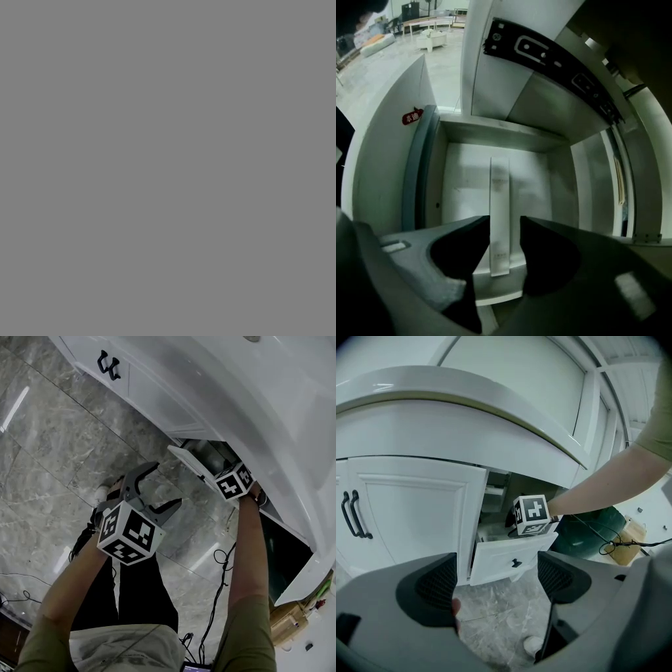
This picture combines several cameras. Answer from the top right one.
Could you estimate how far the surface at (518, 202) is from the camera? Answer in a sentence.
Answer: Looking through the camera, the surface at (518, 202) is about 7.0 inches away.
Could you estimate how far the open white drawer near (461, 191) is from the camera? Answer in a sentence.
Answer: Looking through the camera, the open white drawer near (461, 191) is about 5.8 inches away.
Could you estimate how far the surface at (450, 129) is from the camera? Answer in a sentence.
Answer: Looking through the camera, the surface at (450, 129) is about 4.9 inches away.
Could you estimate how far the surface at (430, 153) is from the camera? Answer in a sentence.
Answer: Looking through the camera, the surface at (430, 153) is about 3.5 inches away.
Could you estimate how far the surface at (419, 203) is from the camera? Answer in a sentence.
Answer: Looking through the camera, the surface at (419, 203) is about 2.8 inches away.
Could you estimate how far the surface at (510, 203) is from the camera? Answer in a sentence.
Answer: Looking through the camera, the surface at (510, 203) is about 6.9 inches away.
